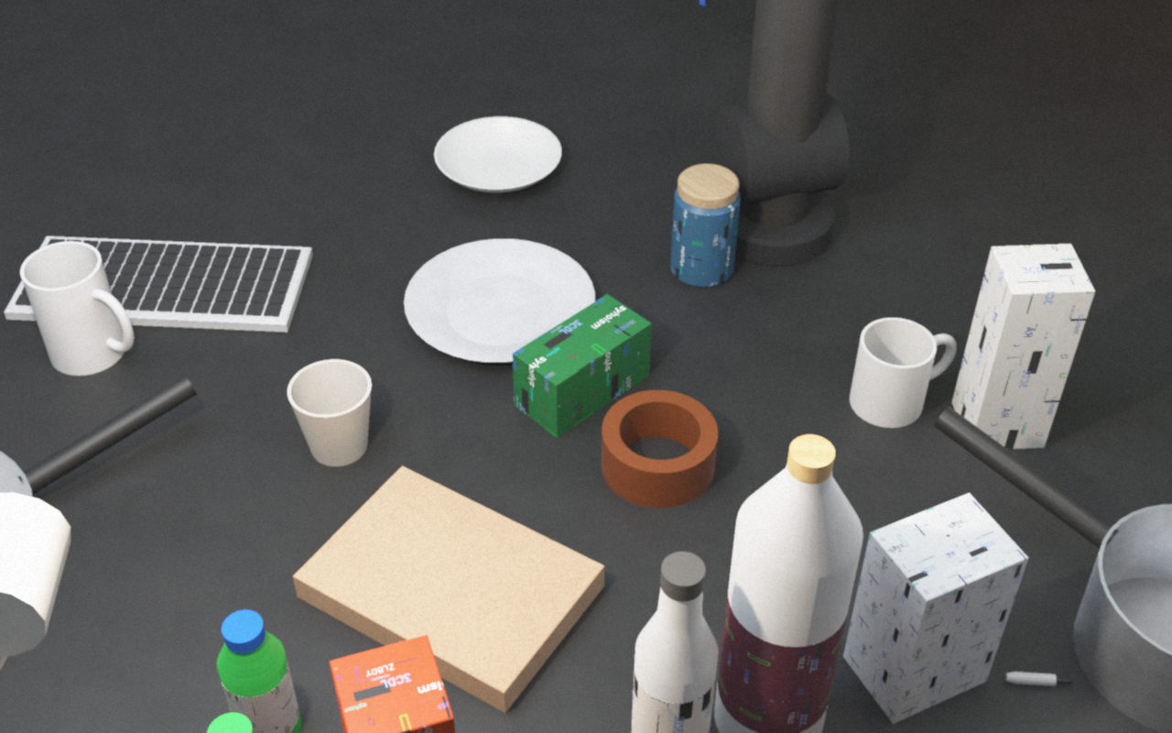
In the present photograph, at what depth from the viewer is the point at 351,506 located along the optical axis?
130.4 centimetres

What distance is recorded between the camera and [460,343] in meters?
1.455

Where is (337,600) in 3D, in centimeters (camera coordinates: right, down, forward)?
(-21.0, 19.8, 118.8)

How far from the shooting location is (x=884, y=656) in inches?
43.82

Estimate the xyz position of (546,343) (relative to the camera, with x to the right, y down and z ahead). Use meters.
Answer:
(-0.039, -0.023, 1.362)

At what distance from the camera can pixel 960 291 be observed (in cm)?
153.4

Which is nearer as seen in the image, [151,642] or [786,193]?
[151,642]

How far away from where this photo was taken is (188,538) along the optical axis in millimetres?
1275

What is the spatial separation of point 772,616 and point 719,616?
23.2cm

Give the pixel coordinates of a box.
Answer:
[452,585]

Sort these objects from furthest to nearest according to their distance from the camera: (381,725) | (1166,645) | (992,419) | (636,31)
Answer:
(636,31) → (992,419) → (1166,645) → (381,725)

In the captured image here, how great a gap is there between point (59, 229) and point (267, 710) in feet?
2.518

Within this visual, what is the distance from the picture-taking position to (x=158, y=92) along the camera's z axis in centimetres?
182.0

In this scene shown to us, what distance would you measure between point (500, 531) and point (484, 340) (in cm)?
28.4

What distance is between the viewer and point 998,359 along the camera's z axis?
4.189 feet

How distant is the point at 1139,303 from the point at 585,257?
1.980 feet

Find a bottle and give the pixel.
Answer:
(676, 655)

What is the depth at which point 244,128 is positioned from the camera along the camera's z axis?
1.760 m

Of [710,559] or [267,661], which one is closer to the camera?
[267,661]
